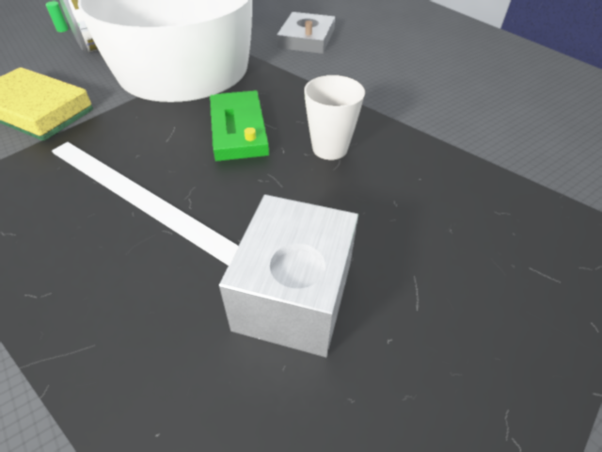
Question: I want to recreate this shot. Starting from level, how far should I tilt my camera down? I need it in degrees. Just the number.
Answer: 48

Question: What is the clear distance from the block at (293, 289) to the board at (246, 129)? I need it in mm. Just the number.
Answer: 122

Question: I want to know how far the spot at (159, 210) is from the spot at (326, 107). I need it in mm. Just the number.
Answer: 180

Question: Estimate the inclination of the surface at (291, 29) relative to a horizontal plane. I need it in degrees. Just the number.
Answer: 0

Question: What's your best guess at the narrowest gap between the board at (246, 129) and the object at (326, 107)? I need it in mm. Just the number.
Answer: 45

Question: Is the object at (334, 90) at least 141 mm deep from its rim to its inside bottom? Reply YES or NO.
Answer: NO

